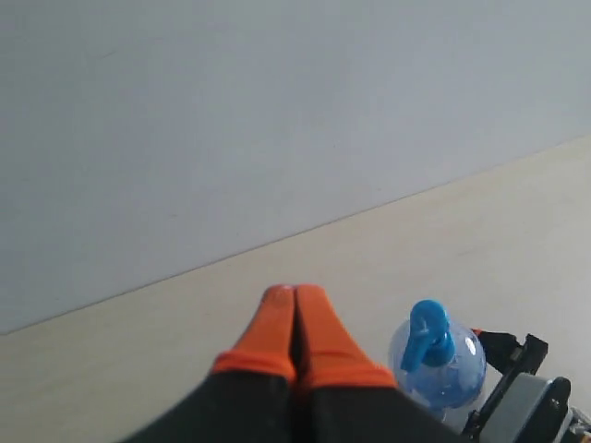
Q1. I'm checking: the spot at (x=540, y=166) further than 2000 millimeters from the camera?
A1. No

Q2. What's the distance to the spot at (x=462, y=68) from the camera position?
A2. The spot at (x=462, y=68) sits about 629 millimeters away.

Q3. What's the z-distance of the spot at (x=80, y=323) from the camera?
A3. It's roughly 623 millimeters from the lens.

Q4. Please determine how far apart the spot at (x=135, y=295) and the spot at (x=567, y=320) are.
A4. Roughly 606 millimeters in a straight line.

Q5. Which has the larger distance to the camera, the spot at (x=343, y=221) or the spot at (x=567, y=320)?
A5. The spot at (x=343, y=221), I'd say.

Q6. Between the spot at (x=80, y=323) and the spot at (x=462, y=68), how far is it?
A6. Best guess: 626 millimeters.

